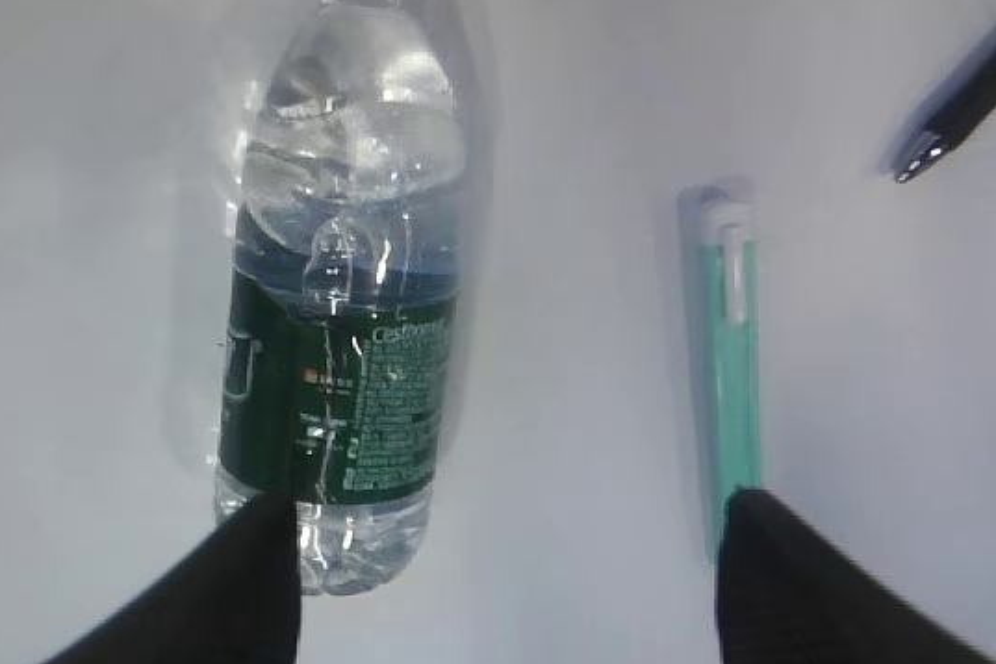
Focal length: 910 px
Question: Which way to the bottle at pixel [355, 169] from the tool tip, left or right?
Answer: left

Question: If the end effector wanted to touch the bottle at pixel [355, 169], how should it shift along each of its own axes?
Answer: left: 1.5 in, up: 1.0 in and forward: 4.6 in

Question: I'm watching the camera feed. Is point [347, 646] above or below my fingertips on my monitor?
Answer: below

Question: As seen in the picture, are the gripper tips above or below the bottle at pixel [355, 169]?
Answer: below

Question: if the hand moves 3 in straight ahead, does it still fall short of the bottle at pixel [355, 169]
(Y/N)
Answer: Y

